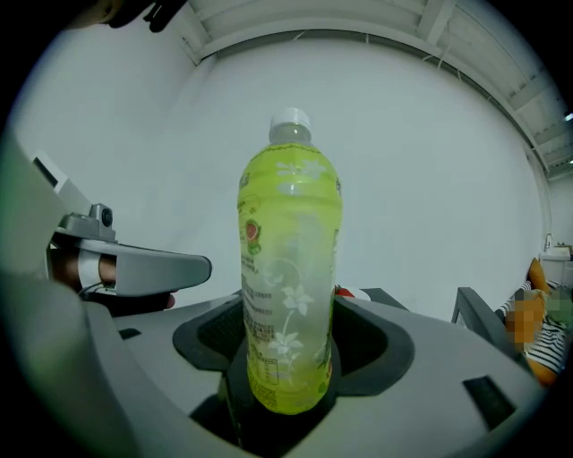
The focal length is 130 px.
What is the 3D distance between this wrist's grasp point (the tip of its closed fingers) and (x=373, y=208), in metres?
0.404

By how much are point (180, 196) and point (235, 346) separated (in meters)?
0.634

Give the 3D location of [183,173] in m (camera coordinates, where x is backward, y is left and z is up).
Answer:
(-0.491, 0.470, 0.251)

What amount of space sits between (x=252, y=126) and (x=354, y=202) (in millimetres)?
500

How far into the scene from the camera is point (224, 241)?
1.468 ft

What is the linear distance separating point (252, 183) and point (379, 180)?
46.3cm

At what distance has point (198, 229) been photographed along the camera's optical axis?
46.5 centimetres

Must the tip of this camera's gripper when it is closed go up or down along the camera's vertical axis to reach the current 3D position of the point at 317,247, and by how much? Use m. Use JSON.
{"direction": "up", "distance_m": 0.044}

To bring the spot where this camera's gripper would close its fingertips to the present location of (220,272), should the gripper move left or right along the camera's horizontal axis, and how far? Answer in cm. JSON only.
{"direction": "left", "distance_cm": 23.7}

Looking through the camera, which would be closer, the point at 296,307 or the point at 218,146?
the point at 296,307

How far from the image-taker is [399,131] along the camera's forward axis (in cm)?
37.9

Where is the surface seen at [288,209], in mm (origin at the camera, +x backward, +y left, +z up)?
(-69, 0, 10)

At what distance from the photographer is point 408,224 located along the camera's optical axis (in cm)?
35.8

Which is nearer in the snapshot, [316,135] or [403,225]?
[403,225]

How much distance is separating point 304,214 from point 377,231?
15.88 inches

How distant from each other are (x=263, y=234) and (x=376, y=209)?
0.426 metres

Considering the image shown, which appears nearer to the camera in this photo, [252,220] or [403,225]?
[252,220]

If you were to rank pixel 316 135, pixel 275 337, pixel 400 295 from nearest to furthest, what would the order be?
pixel 275 337
pixel 400 295
pixel 316 135

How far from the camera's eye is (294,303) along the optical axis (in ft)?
0.225

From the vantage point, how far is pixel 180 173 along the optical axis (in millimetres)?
493

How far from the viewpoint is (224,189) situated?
46.2cm

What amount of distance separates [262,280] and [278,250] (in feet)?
0.065

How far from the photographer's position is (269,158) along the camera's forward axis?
0.246 feet

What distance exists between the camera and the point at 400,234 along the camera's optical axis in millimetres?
361

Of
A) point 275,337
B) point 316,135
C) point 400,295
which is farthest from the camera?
point 316,135

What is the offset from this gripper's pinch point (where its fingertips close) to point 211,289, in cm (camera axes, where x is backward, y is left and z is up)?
(-33.6, 28.2, -17.0)

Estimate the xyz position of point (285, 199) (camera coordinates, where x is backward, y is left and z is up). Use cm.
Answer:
(-6.8, 0.2, 1.6)
